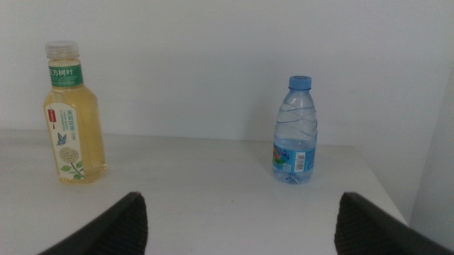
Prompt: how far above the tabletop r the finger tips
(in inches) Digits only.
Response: 7.5

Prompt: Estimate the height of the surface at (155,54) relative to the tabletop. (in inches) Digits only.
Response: 6.8

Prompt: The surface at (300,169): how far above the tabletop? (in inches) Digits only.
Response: 1.2

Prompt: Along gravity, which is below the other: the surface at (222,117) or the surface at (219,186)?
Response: surface at (219,186)

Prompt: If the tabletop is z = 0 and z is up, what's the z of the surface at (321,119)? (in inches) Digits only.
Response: 2.2

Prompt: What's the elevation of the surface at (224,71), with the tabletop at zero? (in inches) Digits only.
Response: 5.6

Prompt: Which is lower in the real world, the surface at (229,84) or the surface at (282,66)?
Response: surface at (229,84)

